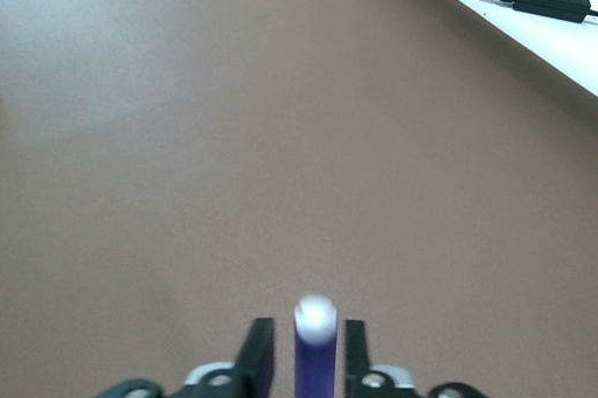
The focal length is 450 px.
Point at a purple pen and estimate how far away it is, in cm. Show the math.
Location: (315, 315)
Edge pixels: (296, 372), (334, 372)
Size in pixels = 334 - 296 = 38 px
Actual size ≈ 1.2 cm
Distance from the camera = focal length · actual size / size in pixels = 450 · 1.2 / 38 = 14.2 cm
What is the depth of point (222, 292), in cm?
32.7
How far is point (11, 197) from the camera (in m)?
0.358
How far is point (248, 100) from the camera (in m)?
0.459
